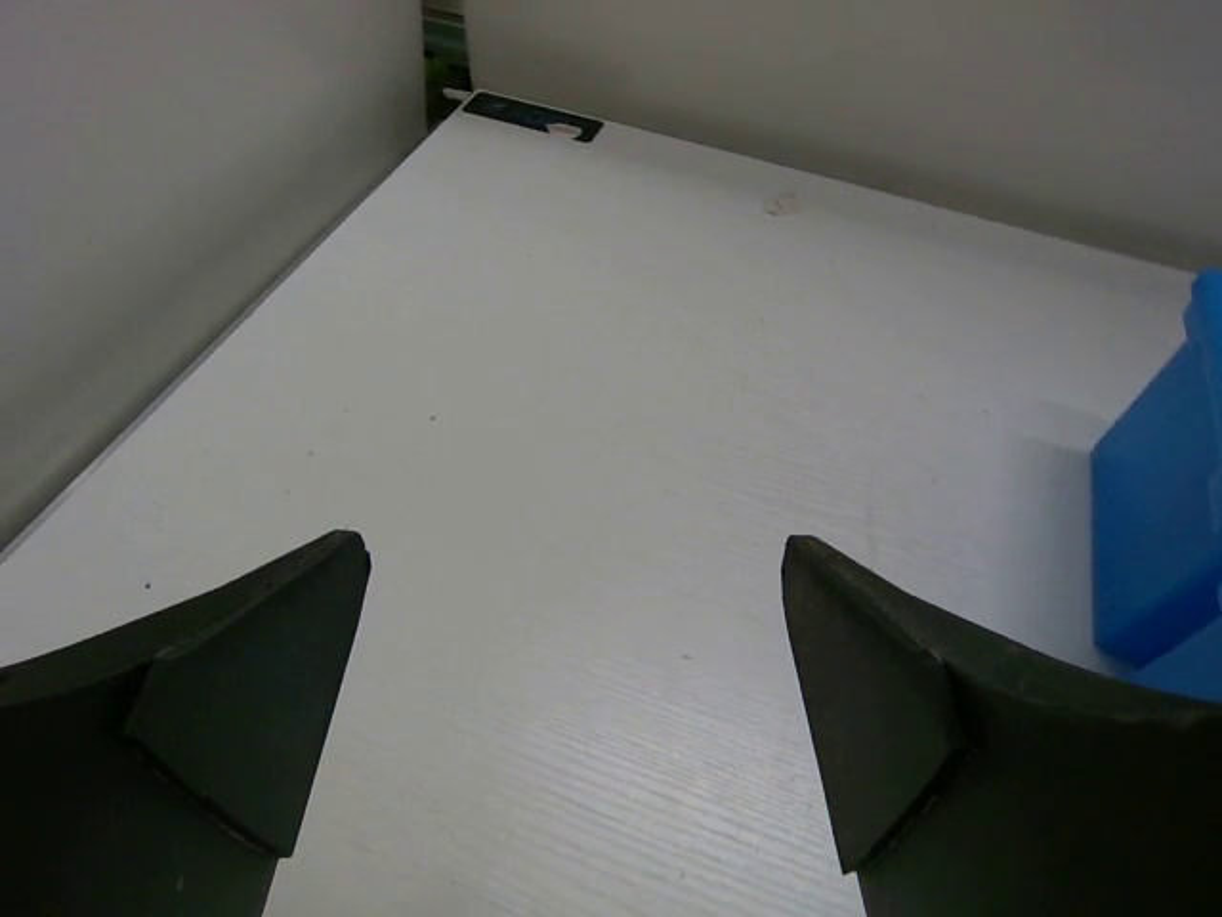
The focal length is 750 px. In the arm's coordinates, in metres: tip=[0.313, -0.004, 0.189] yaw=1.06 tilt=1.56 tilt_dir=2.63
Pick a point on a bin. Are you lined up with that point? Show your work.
Bin: at (1156, 516)
Going straight down, the gripper lands at: (543, 799)
Error right in the picture ≈ 0.261 m
Error up in the picture ≈ 0.105 m
Picture right, in the arm's axes = (cos(yaw), sin(yaw)) = (cos(1.06), sin(1.06)) = (0.489, 0.872)
Picture up, in the arm's axes = (-sin(yaw), cos(yaw)) = (-0.872, 0.489)
Move = error right · picture right + error up · picture up = 0.261 · (0.489, 0.872) + 0.105 · (-0.872, 0.489) = (0.036, 0.279) m
Target = tip + move = (0.313, -0.004) + (0.036, 0.279) = (0.349, 0.275) m
Distance to move = √(0.036² + 0.279²) = 0.281 m
Lined up (within 0.02 m)? 0.281 ≥ 0.02, so no
